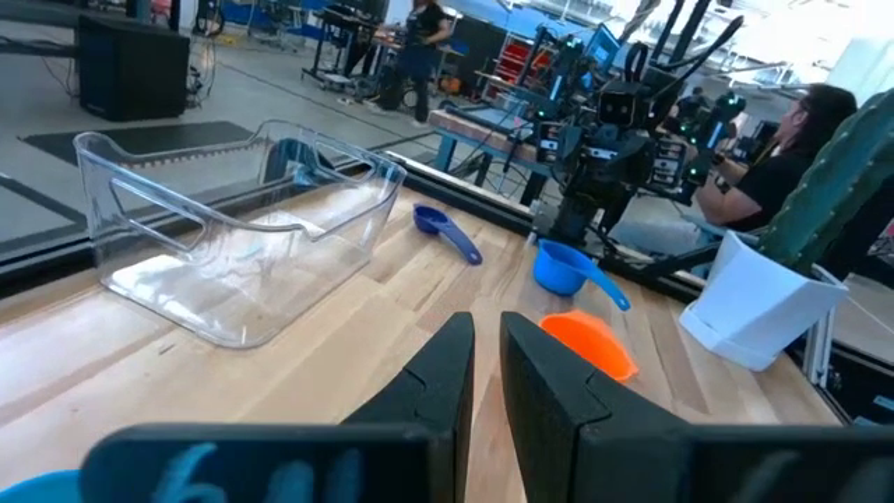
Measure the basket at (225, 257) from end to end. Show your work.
Actual size ~ 24.5 cm
Opposite edges: (94, 244), (382, 227)
Size in the image = sqrt((382 - 94)**2 + (244 - 227)**2) = 289 px
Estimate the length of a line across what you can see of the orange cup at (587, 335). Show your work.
Actual size ~ 8.2 cm
Opposite edges: (559, 315), (637, 371)
Size in the image = sqrt((637 - 559)**2 + (371 - 315)**2) = 96 px
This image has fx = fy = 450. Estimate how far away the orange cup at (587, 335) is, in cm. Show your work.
Depth = focal length * actual size / size in the image = 450 * 8.2 / 96 = 38.4 cm
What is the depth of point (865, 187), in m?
0.499
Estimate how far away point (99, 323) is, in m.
0.306
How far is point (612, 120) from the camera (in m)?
0.570
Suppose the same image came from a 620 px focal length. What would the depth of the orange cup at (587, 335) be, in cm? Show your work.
Depth = focal length * actual size / size in the image = 620 * 8.2 / 96 = 53.0 cm
